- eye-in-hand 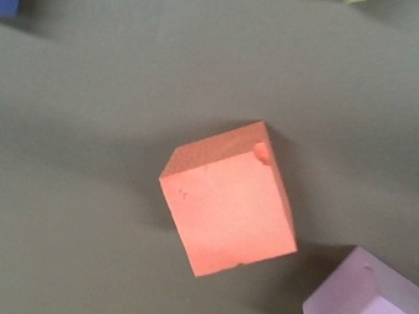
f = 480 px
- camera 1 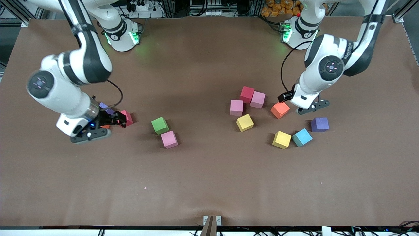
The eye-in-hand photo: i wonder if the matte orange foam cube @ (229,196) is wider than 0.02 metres yep
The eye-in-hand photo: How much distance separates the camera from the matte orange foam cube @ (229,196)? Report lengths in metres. 0.253
